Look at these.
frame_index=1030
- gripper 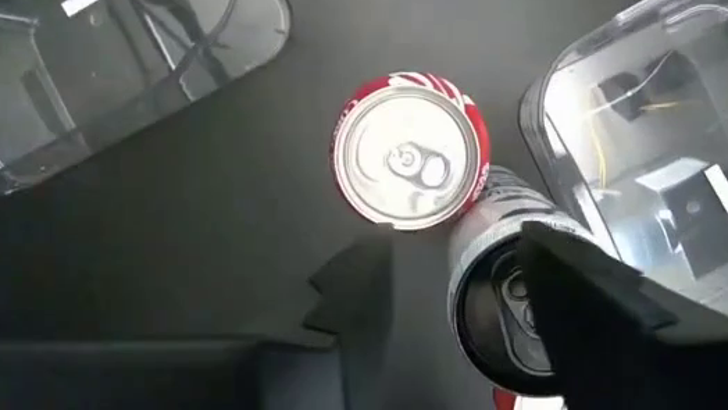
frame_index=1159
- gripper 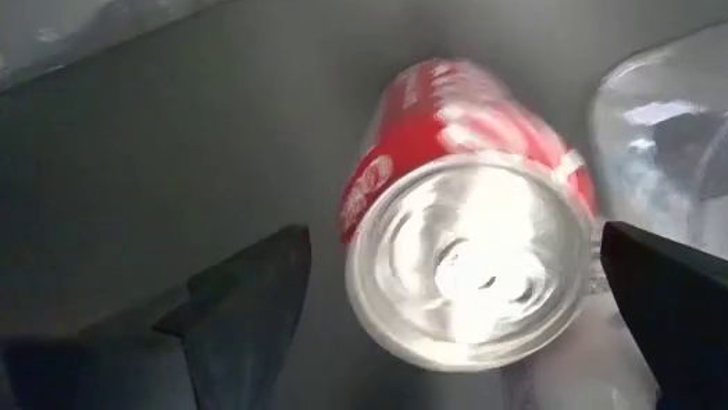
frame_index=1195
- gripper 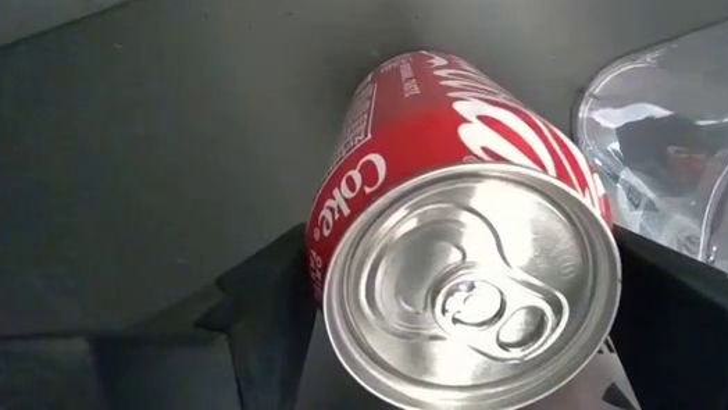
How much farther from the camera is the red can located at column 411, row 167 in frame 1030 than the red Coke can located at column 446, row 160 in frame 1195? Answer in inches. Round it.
4 inches

